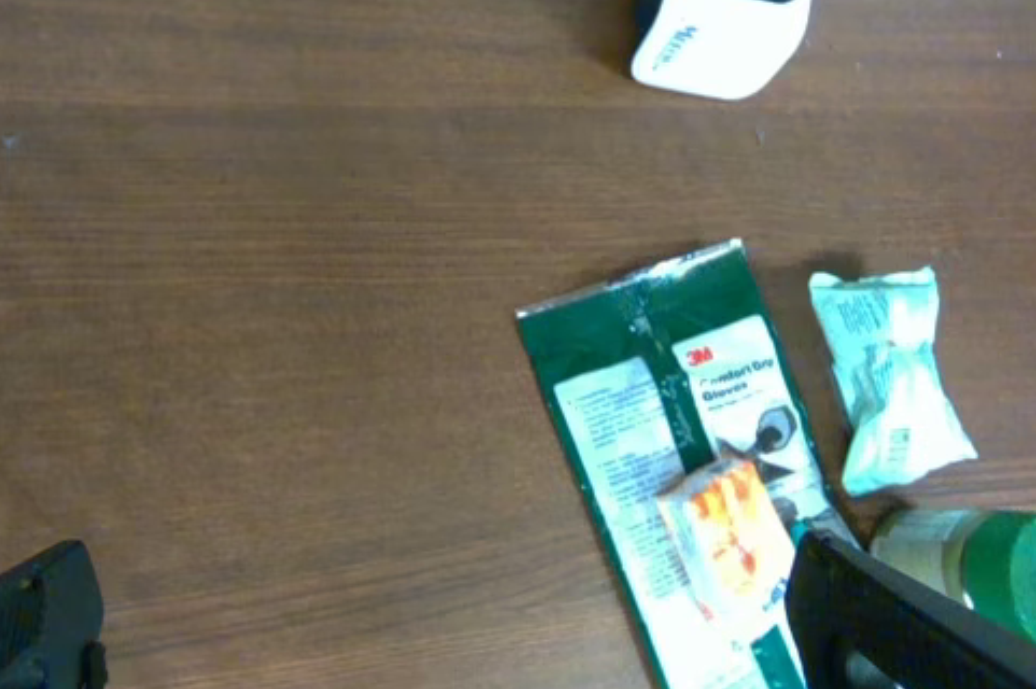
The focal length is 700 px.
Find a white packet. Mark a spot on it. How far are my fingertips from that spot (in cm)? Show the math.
Where the fingertips would meet: at (441, 578), depth: about 9.5 cm
White packet: at (879, 311), depth: about 38.1 cm
Ahead = object depth - fingertip depth = 38.1 - 9.5 = 28.6 cm
Right of the fingertips: about 23.8 cm
Down from the fingertips: about -4.5 cm
Total distance = sqrt(ahead^2 + right^2 + down^2) = sqrt(28.6^2 + 23.8^2 + (-4.5)^2) = 37.5 cm
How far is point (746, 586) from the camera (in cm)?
33.1
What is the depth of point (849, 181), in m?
0.455
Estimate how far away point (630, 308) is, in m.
0.385
